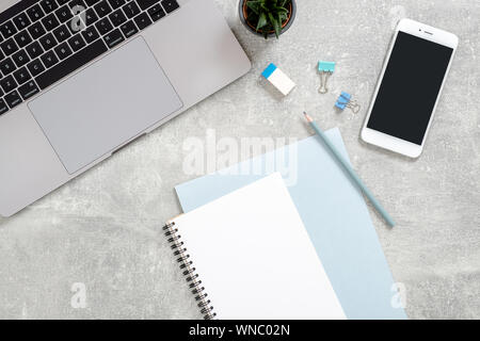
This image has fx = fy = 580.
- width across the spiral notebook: 0.173 meters.
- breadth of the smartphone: 0.075 meters.
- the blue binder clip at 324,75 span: 0.038 meters.
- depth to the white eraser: 0.694 meters.
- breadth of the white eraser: 0.018 meters.
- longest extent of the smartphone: 0.157 meters.
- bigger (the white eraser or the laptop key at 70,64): The laptop key.
